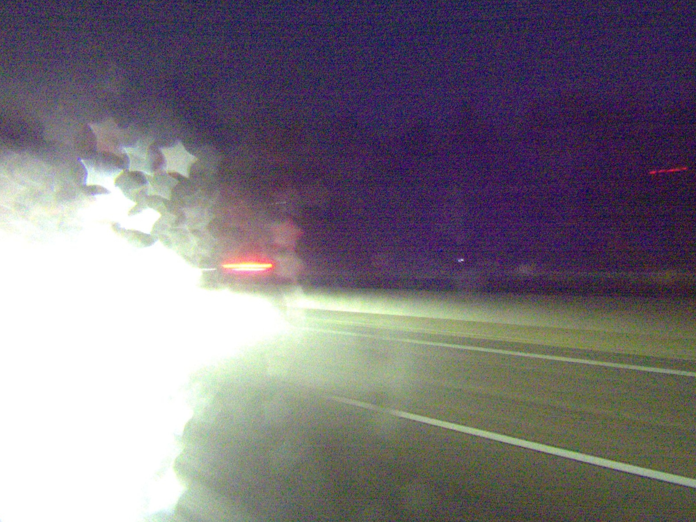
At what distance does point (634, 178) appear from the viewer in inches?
1384

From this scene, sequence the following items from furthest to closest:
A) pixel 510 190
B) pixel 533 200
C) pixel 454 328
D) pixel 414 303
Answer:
pixel 533 200, pixel 510 190, pixel 414 303, pixel 454 328

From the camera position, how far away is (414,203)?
36.8 meters

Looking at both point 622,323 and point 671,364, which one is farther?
point 622,323

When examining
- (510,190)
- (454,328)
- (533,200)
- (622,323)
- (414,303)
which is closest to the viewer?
(622,323)

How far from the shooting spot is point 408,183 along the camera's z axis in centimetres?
3644

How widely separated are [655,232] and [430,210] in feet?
46.4

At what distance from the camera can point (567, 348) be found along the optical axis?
325 inches

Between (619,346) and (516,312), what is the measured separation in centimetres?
175

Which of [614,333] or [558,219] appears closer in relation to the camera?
[614,333]

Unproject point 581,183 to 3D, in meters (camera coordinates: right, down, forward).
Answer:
(18.16, -5.91, 36.26)

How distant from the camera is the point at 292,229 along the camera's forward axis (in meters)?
37.3

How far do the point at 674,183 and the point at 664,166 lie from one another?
1.38 meters

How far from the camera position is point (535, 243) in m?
32.2

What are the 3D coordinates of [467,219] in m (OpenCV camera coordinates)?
(10.14, -3.48, 38.95)

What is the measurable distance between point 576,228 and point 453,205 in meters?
9.29

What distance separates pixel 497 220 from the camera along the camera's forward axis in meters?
37.0

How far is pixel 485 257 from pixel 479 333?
2511 centimetres

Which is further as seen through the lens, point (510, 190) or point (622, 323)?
point (510, 190)

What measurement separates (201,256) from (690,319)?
4515 centimetres

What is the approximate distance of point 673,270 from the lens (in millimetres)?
27087

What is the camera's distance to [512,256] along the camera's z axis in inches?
1317

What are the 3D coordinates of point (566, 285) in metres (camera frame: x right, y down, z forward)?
(4.98, 0.54, 10.63)
